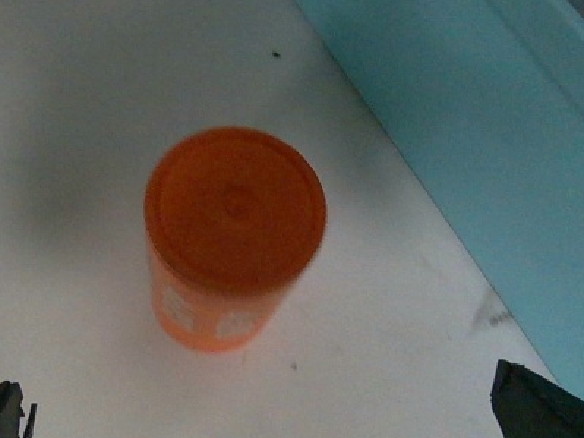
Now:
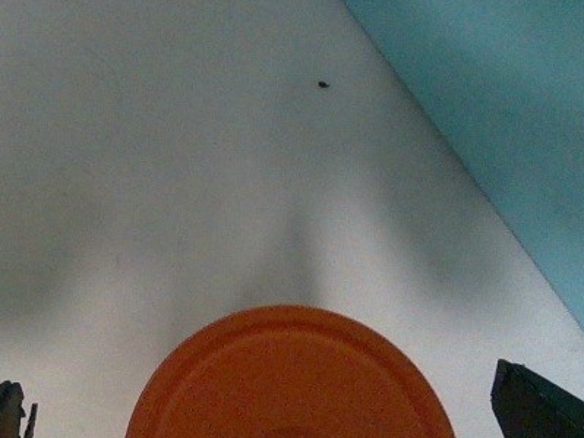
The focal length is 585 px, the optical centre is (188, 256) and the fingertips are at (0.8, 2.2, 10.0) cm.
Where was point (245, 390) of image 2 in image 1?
[215, 166]
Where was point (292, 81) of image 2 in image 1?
[253, 51]
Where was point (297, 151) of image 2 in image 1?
[256, 99]
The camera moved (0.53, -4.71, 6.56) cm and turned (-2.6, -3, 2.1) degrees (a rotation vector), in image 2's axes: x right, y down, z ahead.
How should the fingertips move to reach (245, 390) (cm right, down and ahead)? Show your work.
In image 1: (215, 166)
Lens distortion: small
With the camera's turn undone = (215, 166) rotated by (2.6, 3, -2.1) degrees = (242, 137)
Disparity in y = 137 − 390 = -253 px
Pixels from centre = 137 − 256 = -119 px
Depth = (focal length × move down − pixels from centre × move ahead) / disparity = (585 × (-4.71) − (-119) × 6.56) / (-253) = (-2755.35 − (-780.64)) / (-253) = -1974.71 / (-253) = 7.8 cm
Right of the camera = (x − centre x) × depth / focal length = (245 − 188) × 7.8 / 585 = 0.8 cm
Down from the camera = (y − centre y) × depth / focal length = (390 − 256) × 7.8 / 585 = 1.8 cm
Offset = (right, down, depth) − fingertips = (0.8, 1.8, 7.8) − (0.8, 2.2, 10.0) = (0.0, -0.4, -2.2) cm
Would closing now pinch that exact spot? maybe
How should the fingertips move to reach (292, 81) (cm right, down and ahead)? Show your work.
In image 1: (253, 51)
Lens distortion: small
With the camera's turn undone = (253, 51) rotated by (2.6, 3, -2.1) degrees = (277, 16)
Disparity in y = 16 − 81 = -65 px
Pixels from centre = 16 − 256 = -240 px
Depth = (focal length × move down − pixels from centre × move ahead) / disparity = (585 × (-4.71) − (-240) × 6.56) / (-65) = (-2755.35 − (-1574.4)) / (-65) = -1180.95 / (-65) = 18.2 cm
Right of the camera = (x − centre x) × depth / focal length = (292 − 188) × 18.2 / 585 = 3.2 cm
Down from the camera = (y − centre y) × depth / focal length = (81 − 256) × 18.2 / 585 = -5.4 cm
Offset = (right, down, depth) − fingertips = (3.2, -5.4, 18.2) − (0.8, 2.2, 10.0) = (2.4, -7.6, 8.2) cm
Would closing now pinch that exact spot? no
